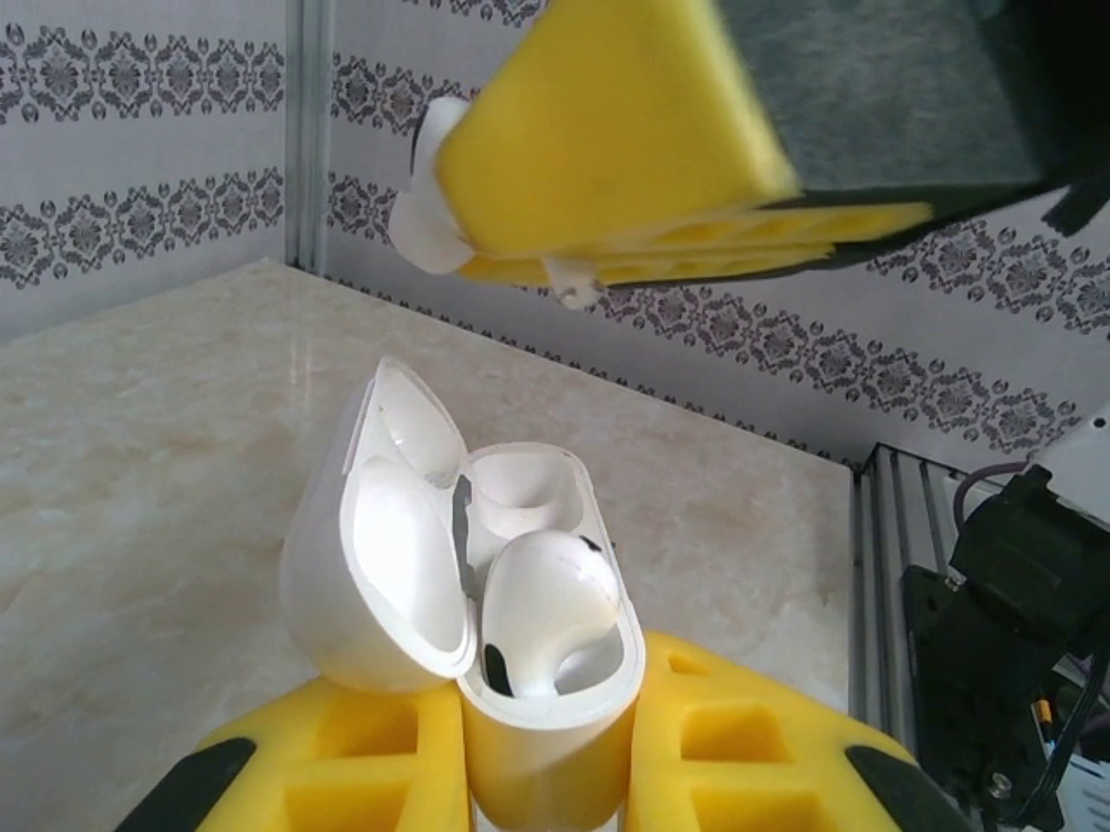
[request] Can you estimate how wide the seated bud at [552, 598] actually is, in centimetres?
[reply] 1.4 centimetres
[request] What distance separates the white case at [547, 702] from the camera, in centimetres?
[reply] 7.0 centimetres
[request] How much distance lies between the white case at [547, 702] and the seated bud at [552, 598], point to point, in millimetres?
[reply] 10 millimetres
